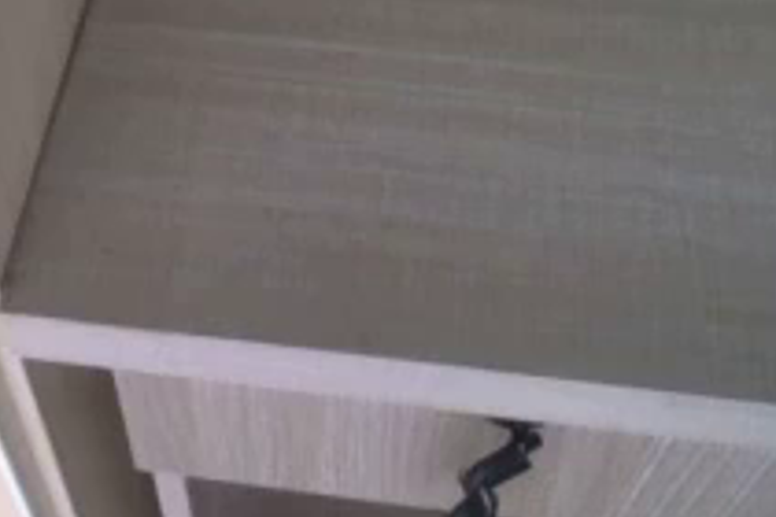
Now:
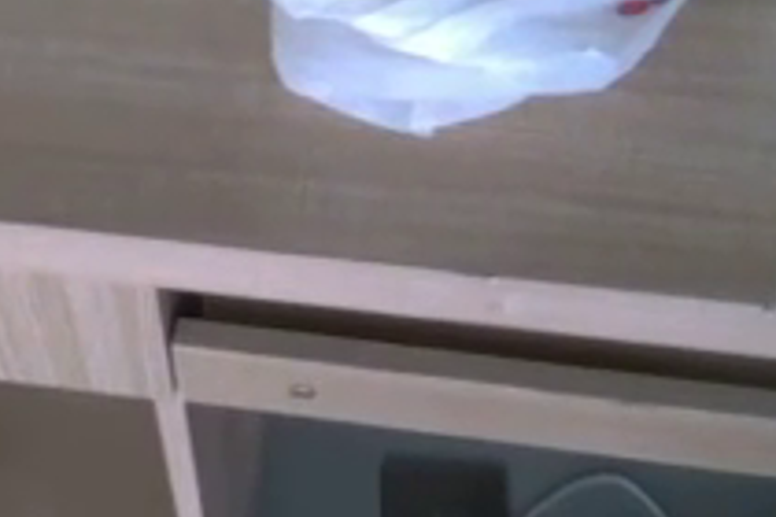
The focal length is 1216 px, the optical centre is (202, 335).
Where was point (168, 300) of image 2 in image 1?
out of view
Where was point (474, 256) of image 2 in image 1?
out of view
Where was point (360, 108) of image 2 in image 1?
out of view
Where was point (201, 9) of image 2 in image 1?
out of view
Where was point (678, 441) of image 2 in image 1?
out of view
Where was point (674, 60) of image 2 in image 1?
out of view
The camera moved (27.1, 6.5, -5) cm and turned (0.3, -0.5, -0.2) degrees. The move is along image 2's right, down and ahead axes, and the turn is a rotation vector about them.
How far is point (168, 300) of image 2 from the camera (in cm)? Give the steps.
Match in image 1: out of view, so can't triangulate
Estimated depth ≈ 47.9 cm
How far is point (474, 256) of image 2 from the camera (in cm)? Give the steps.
Match in image 1: out of view, so can't triangulate
Estimated depth ≈ 39.4 cm
